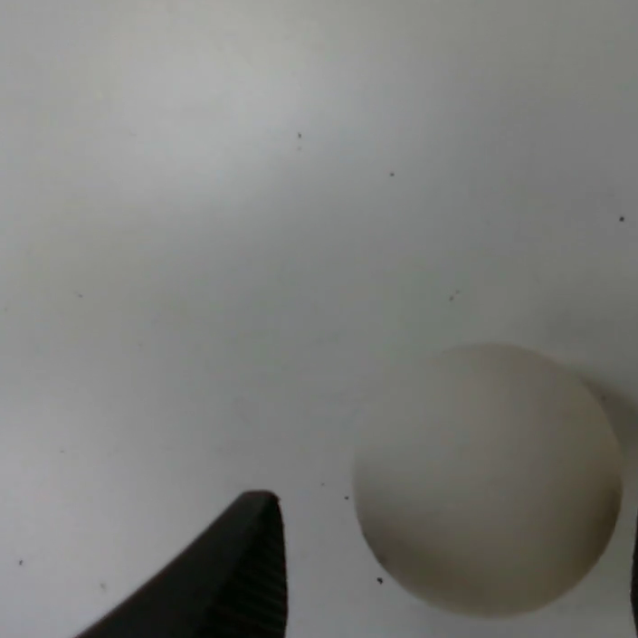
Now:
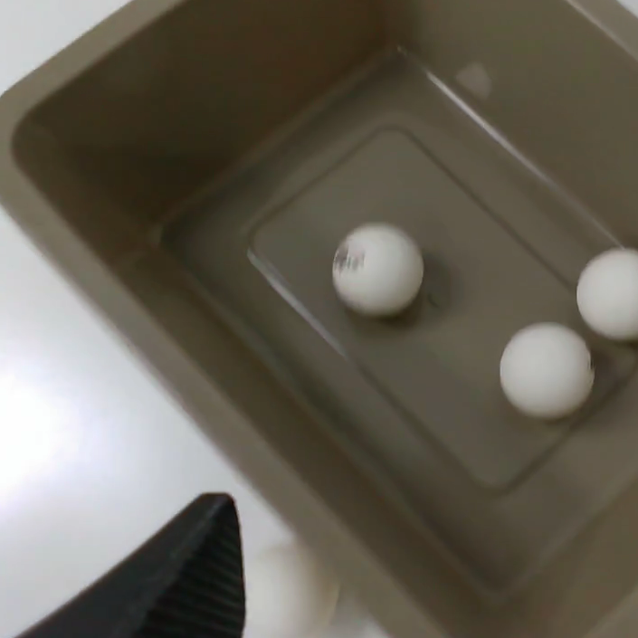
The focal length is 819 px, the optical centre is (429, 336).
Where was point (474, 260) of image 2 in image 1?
out of view
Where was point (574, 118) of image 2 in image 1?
out of view
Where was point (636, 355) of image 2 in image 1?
out of view
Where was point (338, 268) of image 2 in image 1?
out of view
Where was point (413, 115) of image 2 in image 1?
out of view
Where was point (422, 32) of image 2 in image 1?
out of view
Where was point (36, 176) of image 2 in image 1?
out of view
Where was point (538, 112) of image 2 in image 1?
out of view
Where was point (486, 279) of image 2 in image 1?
out of view
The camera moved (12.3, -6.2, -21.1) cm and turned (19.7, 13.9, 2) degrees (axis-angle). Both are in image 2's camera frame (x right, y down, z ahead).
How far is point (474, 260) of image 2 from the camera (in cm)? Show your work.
Match in image 1: out of view, so can't triangulate
Depth ≈ 39.4 cm
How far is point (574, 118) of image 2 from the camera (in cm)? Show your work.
Match in image 1: out of view, so can't triangulate
Depth ≈ 38.2 cm
